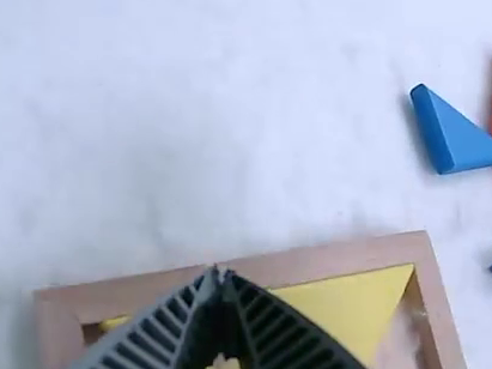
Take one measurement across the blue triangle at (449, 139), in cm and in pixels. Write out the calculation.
Real size ≈ 2.0 cm
Endpoints: (431, 164), (466, 117)
Size in the image = √((466 − 431)² + (164 − 117)²) = 59 px
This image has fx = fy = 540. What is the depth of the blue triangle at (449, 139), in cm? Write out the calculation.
Distance from the camera = focal length × real size ÷ size in the image = 540 × 2.0 ÷ 59 = 18.3 cm
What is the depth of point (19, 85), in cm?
13.5
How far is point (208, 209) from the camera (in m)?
0.146
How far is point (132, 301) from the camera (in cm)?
13.3
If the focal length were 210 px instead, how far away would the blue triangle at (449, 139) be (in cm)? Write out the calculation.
Distance from the camera = focal length × real size ÷ size in the image = 210 × 2.0 ÷ 59 = 7.1 cm
